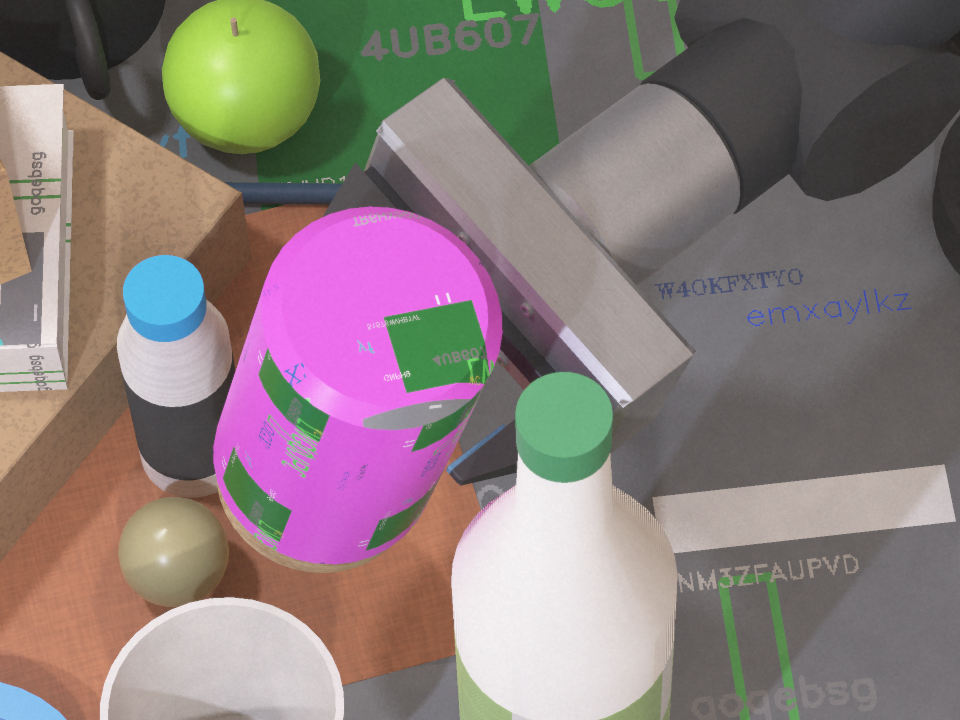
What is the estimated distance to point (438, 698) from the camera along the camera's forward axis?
1.408 metres

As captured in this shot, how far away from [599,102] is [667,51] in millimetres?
39

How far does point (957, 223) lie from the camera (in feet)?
4.822

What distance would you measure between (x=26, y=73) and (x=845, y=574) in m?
0.390

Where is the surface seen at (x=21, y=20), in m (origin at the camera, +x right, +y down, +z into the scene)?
(-0.190, -0.141, 1.516)

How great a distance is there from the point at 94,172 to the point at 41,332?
10.0cm

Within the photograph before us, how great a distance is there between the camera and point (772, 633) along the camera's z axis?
141.8 cm

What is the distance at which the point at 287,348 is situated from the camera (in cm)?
119.3

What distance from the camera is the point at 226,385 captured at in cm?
139.6

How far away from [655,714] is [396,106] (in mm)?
367

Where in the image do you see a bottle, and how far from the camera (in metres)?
(174, 373), 1.369 metres

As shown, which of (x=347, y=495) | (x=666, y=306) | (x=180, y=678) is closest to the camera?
(x=347, y=495)

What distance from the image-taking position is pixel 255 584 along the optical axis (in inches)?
56.40

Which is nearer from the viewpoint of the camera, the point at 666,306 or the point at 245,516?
the point at 245,516

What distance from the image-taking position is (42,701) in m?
1.384

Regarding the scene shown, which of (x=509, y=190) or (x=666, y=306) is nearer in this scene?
(x=509, y=190)

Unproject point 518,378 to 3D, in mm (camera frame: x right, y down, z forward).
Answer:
(14, 7, 1314)

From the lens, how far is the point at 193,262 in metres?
1.454
